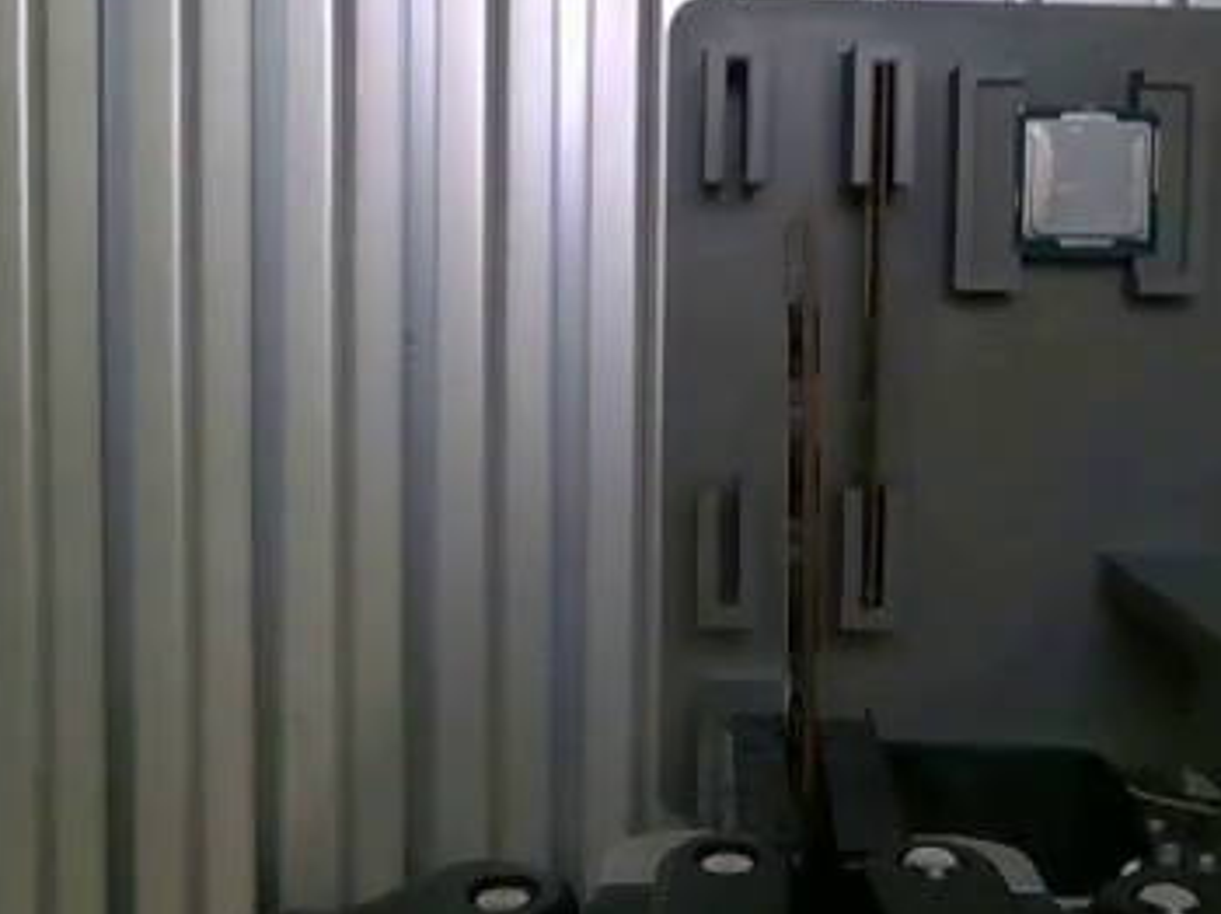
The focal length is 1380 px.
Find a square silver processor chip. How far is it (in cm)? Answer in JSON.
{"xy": [1090, 162], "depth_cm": 34.5}
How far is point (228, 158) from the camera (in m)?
0.357
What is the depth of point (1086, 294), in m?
0.357
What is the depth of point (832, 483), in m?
0.354
